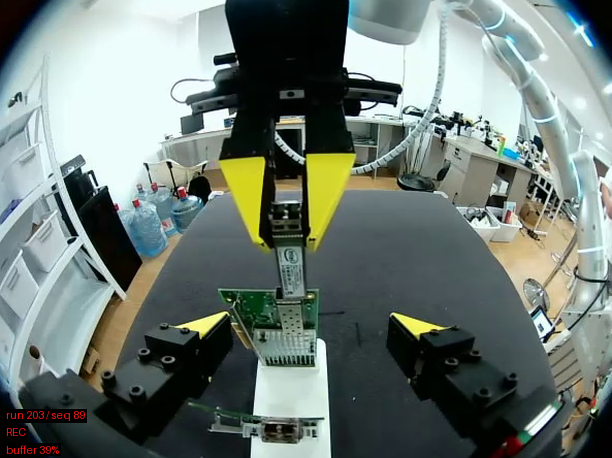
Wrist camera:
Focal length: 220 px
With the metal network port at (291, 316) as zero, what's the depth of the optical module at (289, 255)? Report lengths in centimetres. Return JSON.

{"value_cm": -2.4}

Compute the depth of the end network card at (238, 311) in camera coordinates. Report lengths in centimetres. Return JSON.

{"value_cm": 13.8}

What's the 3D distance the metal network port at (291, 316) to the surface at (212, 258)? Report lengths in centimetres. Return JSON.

{"value_cm": 28.6}

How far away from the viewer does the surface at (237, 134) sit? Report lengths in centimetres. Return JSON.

{"value_cm": 12.4}

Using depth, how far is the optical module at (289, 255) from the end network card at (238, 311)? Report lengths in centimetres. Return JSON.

{"value_cm": 6.1}

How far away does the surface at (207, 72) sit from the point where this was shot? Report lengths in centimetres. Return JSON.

{"value_cm": 213.7}

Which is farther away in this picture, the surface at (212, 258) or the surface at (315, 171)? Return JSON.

{"value": "surface at (212, 258)"}

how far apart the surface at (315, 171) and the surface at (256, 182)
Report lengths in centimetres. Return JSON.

{"value_cm": 3.2}

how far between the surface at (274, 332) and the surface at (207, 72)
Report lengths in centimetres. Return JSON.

{"value_cm": 322.7}

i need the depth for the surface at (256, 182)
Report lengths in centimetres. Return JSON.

{"value_cm": 11.4}

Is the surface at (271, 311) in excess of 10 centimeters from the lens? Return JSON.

{"value": true}

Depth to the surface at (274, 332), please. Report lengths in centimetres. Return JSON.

{"value_cm": 15.4}

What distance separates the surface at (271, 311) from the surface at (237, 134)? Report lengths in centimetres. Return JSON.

{"value_cm": 12.0}

